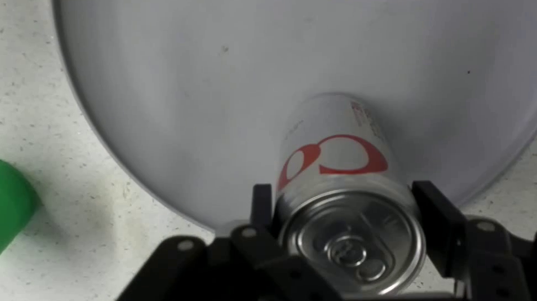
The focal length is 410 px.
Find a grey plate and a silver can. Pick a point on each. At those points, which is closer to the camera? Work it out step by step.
Grey plate: pixel (200, 47), depth ≈ 22.0 cm
Silver can: pixel (345, 207), depth ≈ 13.4 cm
Depths: 13.4 < 22.0
Answer: silver can
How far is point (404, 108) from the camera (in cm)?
22.1
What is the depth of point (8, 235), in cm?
24.9
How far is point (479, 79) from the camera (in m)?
0.21
